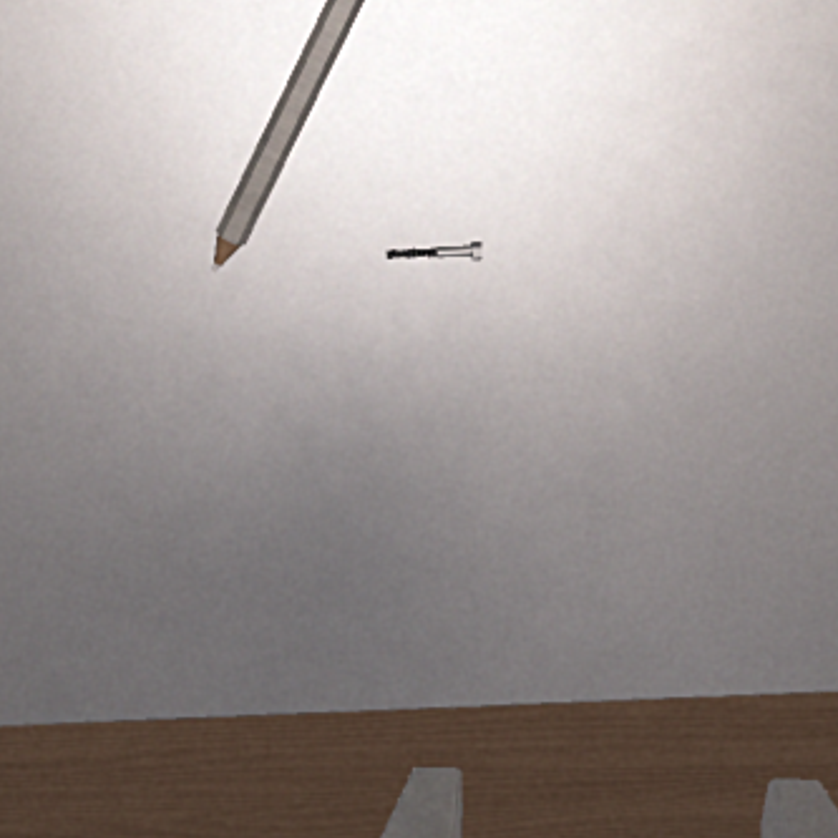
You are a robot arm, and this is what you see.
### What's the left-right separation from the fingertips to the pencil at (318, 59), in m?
From here, 0.068 meters to the left.

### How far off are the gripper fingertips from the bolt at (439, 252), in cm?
23.4 centimeters, roughly.

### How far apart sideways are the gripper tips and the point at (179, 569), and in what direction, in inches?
Looks like 4.7 inches to the left.

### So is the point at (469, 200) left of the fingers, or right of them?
Confirmed: left.

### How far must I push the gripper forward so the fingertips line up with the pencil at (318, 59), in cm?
22.9 centimeters.

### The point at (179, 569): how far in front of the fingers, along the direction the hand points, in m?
That'd be 0.199 meters.

